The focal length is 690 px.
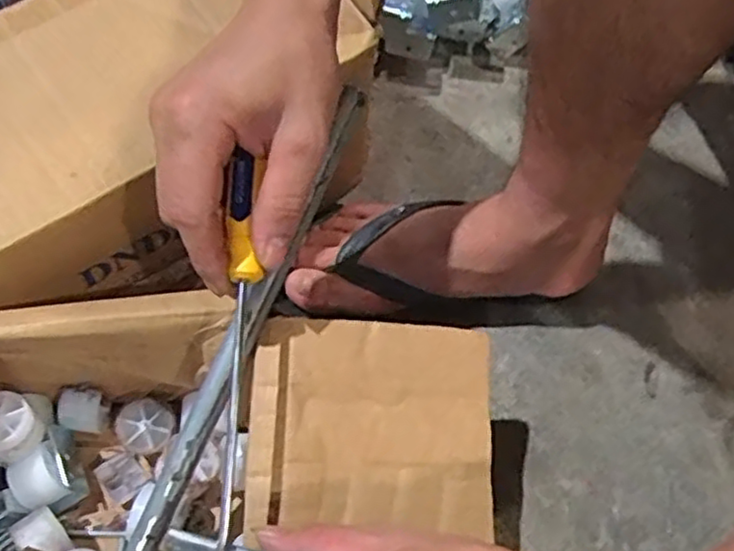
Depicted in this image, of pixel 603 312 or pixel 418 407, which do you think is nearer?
pixel 418 407

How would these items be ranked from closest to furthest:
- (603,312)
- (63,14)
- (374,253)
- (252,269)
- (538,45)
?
(252,269), (538,45), (63,14), (374,253), (603,312)

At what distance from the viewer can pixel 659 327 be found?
0.545 meters

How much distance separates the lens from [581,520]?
1.442 ft

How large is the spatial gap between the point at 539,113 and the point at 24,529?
36.7 centimetres

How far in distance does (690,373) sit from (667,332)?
3.6 cm

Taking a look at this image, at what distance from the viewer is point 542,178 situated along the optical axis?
0.419 meters

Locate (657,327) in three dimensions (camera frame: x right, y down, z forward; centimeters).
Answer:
(21.9, 4.2, 54.4)

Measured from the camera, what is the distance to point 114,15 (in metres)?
0.424

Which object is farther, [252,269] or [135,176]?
[135,176]

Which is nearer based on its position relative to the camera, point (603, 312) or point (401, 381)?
point (401, 381)

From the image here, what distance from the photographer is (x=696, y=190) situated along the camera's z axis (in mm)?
630

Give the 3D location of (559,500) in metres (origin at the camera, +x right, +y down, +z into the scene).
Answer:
(0.124, 0.147, 0.447)

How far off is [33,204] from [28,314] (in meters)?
0.060

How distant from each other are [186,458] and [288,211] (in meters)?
0.141

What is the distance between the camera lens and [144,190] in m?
0.388

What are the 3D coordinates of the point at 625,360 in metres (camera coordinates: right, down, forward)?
(0.188, 0.064, 0.519)

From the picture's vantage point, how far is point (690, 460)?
477 millimetres

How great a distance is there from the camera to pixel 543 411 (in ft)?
1.599

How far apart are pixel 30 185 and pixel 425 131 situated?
37.5 cm

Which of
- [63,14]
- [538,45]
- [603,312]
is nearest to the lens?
[538,45]

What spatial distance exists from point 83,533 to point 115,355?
0.115 m

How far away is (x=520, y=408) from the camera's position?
486mm
